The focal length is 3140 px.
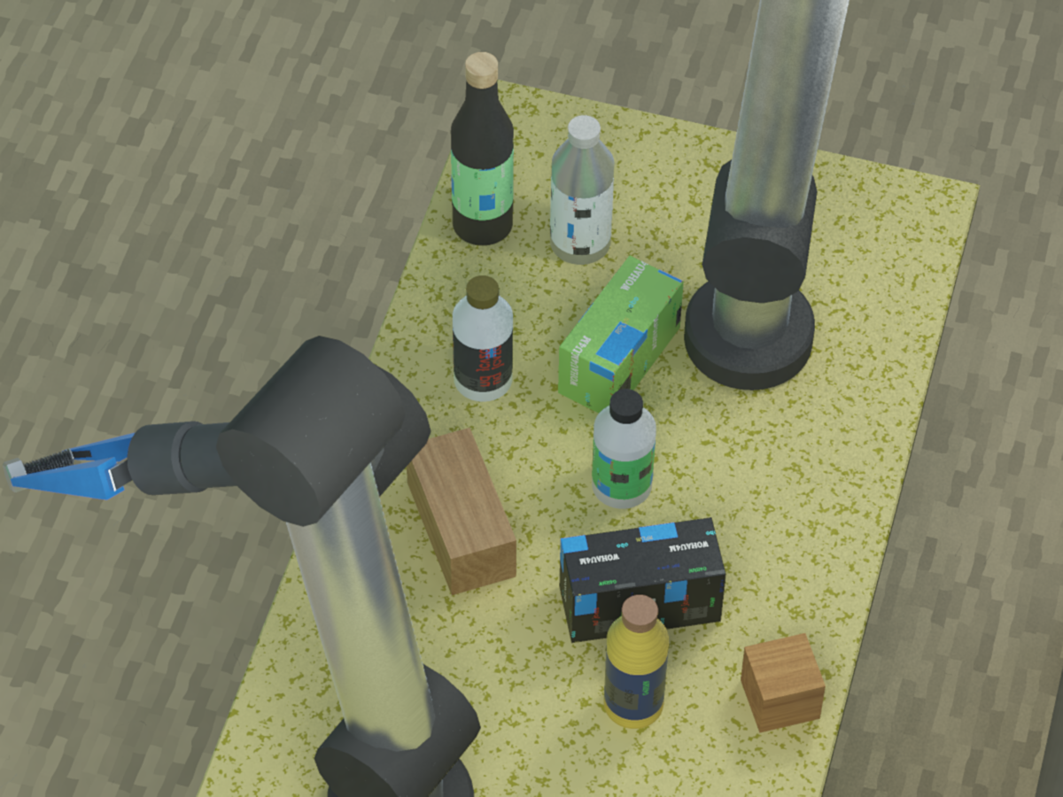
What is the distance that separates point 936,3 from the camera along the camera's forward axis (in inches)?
167.98

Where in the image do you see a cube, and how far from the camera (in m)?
(782, 683), 2.722 m

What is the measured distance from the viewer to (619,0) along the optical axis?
426.5cm

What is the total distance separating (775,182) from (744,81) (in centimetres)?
143.8

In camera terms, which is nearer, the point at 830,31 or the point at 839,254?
the point at 830,31

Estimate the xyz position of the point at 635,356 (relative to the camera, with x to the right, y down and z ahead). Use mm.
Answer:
(97, -39, 2930)

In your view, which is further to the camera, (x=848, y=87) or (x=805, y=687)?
(x=848, y=87)

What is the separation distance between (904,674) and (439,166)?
945mm

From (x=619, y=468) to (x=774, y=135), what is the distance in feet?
1.12

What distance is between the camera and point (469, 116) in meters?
2.95

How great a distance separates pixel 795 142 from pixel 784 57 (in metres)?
0.11

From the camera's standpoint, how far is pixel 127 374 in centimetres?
388.6

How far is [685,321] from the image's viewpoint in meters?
2.98

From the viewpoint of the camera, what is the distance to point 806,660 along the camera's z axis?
273.5 centimetres

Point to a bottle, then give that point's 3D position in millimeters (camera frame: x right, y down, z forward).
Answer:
[581,195], at (47, -193, 2979)

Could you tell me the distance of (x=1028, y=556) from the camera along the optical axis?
373.8 cm

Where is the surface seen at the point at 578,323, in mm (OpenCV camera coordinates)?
(43, -70, 2928)

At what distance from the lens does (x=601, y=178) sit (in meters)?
2.97

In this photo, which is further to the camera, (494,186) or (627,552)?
(494,186)
